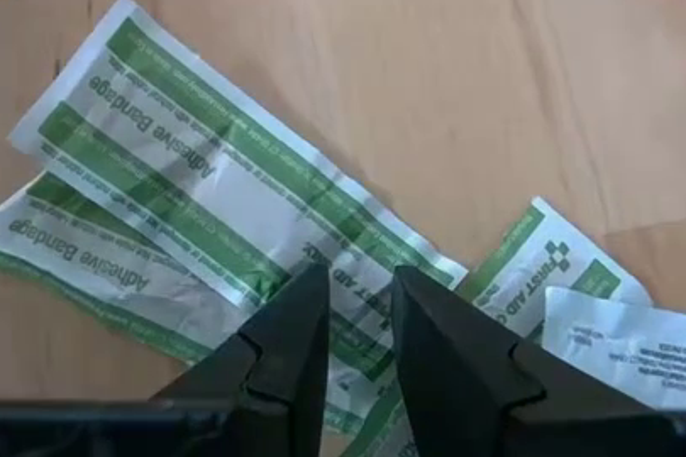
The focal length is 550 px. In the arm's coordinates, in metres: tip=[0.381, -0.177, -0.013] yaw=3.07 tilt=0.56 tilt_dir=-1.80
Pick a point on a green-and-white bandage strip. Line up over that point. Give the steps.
Green-and-white bandage strip: at (143, 127)
Where the gripper would land: (364, 301)
Gap right in the picture: about -0.040 m
Gap up in the picture: about 0.027 m
Picture right, in the arm's axes = (cos(yaw), sin(yaw)) = (cos(3.07), sin(3.07)) = (-0.997, 0.072)
Picture up, in the arm's axes = (-sin(yaw), cos(yaw)) = (-0.072, -0.997)
Move = gap right * picture right + gap up * picture up = -0.040 * (-0.997, 0.072) + 0.027 * (-0.072, -0.997) = (0.038, -0.030) m
Target = tip + move = (0.381, -0.177) + (0.038, -0.030) = (0.419, -0.207) m
Length of the move = sqrt(0.038^2 + (-0.030)^2) = 0.048 m
Lined up already (within 0.02 m)? 0.048 >= 0.02, so no
